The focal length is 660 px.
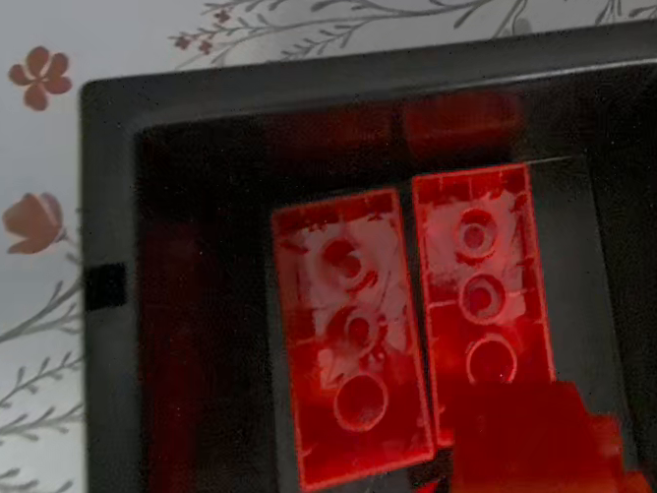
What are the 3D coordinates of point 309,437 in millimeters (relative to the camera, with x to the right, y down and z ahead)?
(-2, 42, 178)

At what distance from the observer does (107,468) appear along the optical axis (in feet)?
0.427

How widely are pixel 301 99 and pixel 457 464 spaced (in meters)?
0.071

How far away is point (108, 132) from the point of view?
134mm

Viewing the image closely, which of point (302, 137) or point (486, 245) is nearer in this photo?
point (302, 137)

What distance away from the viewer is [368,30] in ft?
0.683

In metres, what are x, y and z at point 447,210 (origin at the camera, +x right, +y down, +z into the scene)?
(0.031, -0.009, 0.175)

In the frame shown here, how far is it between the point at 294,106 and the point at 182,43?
3.95 inches

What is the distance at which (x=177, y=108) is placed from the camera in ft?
0.436

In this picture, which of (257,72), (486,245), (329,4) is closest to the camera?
(257,72)

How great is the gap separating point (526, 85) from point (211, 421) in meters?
0.091

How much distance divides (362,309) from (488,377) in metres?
0.036

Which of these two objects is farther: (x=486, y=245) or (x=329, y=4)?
(x=329, y=4)

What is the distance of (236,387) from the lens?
0.174 m

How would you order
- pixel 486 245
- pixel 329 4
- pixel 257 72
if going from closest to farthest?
pixel 257 72 → pixel 486 245 → pixel 329 4

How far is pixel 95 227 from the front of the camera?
13.4 centimetres

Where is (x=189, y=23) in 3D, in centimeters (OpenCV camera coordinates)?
(-4.0, -6.4, 21.8)

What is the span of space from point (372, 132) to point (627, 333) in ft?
0.298

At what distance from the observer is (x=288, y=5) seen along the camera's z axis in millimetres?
213

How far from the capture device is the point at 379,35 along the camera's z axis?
0.680 ft

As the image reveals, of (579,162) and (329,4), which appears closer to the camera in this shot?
(579,162)

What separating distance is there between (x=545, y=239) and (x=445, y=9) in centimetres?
7.6

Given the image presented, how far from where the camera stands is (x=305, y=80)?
0.130 meters
